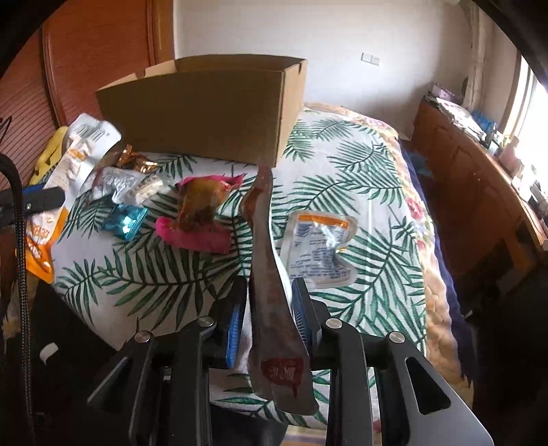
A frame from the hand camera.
Query: Report the depth value at the brown filling seen at (199, 213).
Result: 172 millimetres.
Query: Camera-to-blue foil sweet seen at (127, 220) range?
Result: 176 millimetres.
Query: Checking: how far is the spot at pixel (318, 177) from my camera right now?
Result: 255 millimetres.
Query: At what distance from the camera does the spot at pixel (439, 205) appear?
Result: 1153 millimetres.
